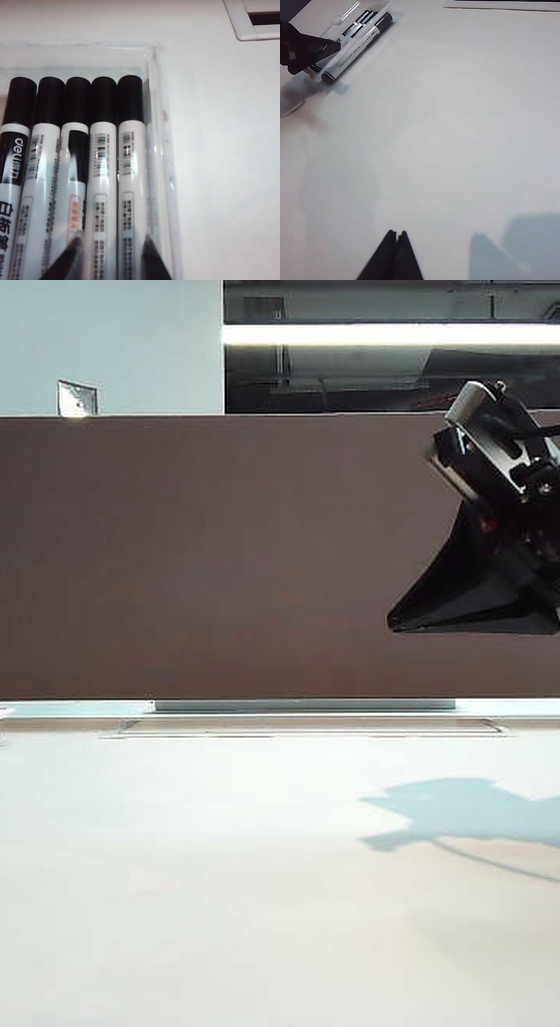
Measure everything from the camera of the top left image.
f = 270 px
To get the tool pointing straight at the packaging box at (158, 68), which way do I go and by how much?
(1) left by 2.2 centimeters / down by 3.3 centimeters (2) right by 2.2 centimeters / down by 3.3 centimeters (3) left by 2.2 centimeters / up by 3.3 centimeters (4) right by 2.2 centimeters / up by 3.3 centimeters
(4) right by 2.2 centimeters / up by 3.3 centimeters
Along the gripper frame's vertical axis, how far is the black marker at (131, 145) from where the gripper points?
Up by 0.9 centimeters.
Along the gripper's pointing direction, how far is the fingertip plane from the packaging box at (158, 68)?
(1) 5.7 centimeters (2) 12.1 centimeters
(2) 12.1 centimeters
